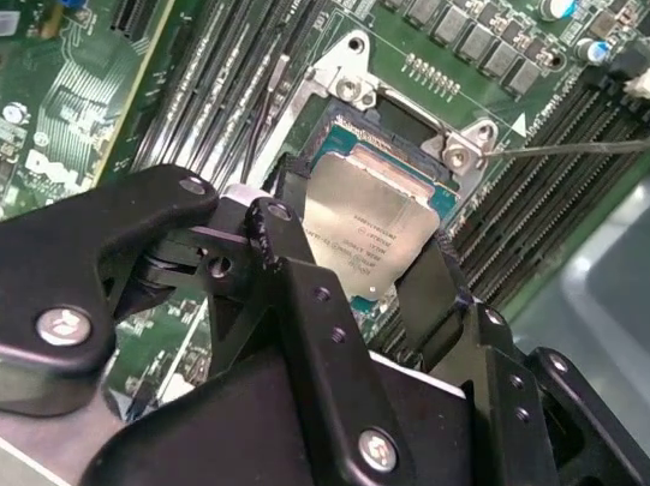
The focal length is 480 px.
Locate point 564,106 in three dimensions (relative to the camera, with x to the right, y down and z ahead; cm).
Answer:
(8.6, -4.9, 16.8)

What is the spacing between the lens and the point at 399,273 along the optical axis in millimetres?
157

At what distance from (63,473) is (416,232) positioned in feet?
0.379

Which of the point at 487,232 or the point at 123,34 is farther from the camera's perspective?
the point at 487,232

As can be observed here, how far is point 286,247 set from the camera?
102 mm

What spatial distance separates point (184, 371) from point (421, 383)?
162 mm

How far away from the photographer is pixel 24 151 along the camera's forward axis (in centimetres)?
18.1

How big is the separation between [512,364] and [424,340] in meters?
0.033

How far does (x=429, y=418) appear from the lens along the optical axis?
8.4 centimetres

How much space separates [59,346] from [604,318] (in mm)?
176

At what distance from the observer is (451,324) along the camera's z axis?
0.126m

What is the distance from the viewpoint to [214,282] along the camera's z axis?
108 millimetres

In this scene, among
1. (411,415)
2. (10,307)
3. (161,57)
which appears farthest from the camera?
(161,57)

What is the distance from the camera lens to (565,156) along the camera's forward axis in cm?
17.5

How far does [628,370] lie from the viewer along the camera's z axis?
0.499 ft

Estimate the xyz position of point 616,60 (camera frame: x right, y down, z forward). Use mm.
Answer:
(95, -60, 152)

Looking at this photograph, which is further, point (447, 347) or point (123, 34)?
point (123, 34)

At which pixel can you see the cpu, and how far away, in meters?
[367, 228], 0.150 meters
